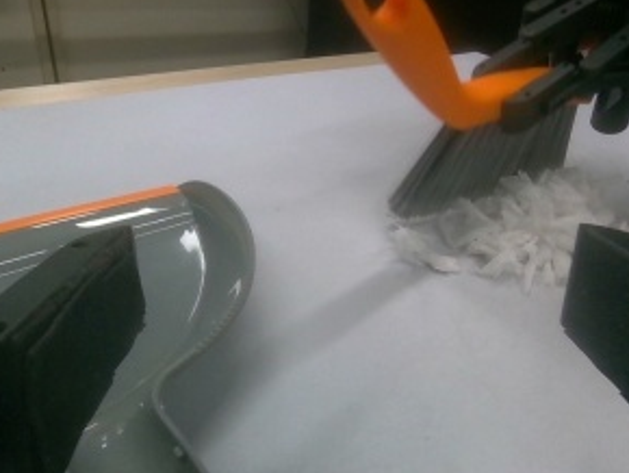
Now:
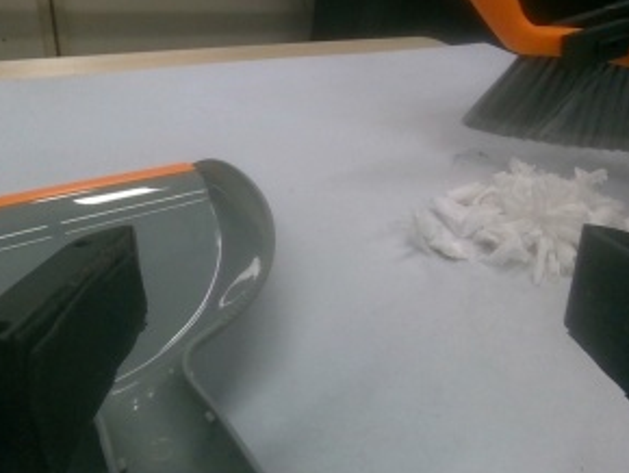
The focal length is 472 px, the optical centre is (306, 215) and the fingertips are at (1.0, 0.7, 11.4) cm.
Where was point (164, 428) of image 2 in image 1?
[132, 466]
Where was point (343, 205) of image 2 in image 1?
[330, 221]
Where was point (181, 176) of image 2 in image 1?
[165, 199]
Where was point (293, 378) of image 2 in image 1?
[276, 404]
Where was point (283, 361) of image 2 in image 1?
[264, 387]
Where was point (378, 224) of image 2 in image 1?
[365, 239]
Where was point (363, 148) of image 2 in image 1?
[351, 163]
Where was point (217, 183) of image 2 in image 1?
[202, 204]
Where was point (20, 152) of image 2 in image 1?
[5, 182]
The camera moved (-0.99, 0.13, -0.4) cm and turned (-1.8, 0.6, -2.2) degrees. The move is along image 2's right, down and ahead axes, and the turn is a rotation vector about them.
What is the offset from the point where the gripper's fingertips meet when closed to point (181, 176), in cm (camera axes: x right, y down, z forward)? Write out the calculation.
In image 1: (165, 199)
Lens distortion: small
Without the rotation = (165, 199) rotated by (1.8, -0.6, 2.2) degrees = (160, 179)
Parallax in x = 160 - 181 = -21 px
Pixels from centre = 160 - 306 = -146 px
Depth = (focal length * move right - pixels from centre * move ahead) / parallax = (472 * (-0.99) - (-146) * (-0.4)) / (-21) = (-467.28 - 58.4) / (-21) = -525.68 / (-21) = 25.0 cm
Right of the camera = (x - centre x) * depth / focal length = (181 - 306) * 25.0 / 472 = -6.6 cm
Down from the camera = (y - centre y) * depth / focal length = (176 - 215) * 25.0 / 472 = -2.1 cm
Offset = (right, down, depth) - fingertips = (-6.6, -2.1, 25.0) - (1.0, 0.7, 11.4) = (-7.6, -2.8, 13.6) cm
If I closed now, would that point be between the fingertips? no
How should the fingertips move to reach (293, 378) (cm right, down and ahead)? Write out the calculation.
In image 1: (276, 404)
Lens distortion: small
Without the rotation = (276, 404) rotated by (1.8, -0.6, 2.2) degrees = (265, 386)
Parallax in x = 265 - 293 = -28 px
Pixels from centre = 265 - 306 = -41 px
Depth = (focal length * move right - pixels from centre * move ahead) / parallax = (472 * (-0.99) - (-41) * (-0.4)) / (-28) = (-467.28 - 16.4) / (-28) = -483.68 / (-28) = 17.3 cm
Right of the camera = (x - centre x) * depth / focal length = (293 - 306) * 17.3 / 472 = -0.5 cm
Down from the camera = (y - centre y) * depth / focal length = (378 - 215) * 17.3 / 472 = 6.0 cm
Offset = (right, down, depth) - fingertips = (-0.5, 6.0, 17.3) - (1.0, 0.7, 11.4) = (-1.5, 5.3, 5.9) cm
If I closed now, would that point be between the fingertips? no
